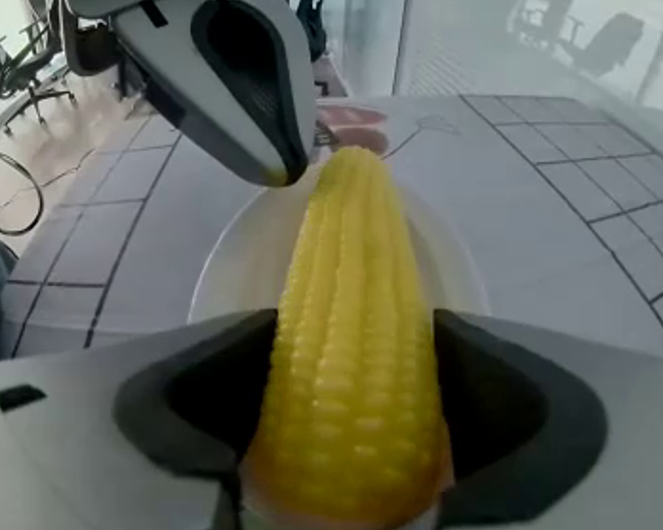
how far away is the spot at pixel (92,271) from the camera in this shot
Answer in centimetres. 14.8
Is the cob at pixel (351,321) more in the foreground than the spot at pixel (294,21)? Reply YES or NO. YES
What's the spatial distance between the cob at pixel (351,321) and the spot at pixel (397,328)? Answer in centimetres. 1.3
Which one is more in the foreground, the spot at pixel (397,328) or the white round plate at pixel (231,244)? spot at pixel (397,328)
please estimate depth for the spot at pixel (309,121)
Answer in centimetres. 12.9
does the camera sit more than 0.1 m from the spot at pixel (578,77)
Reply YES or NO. YES
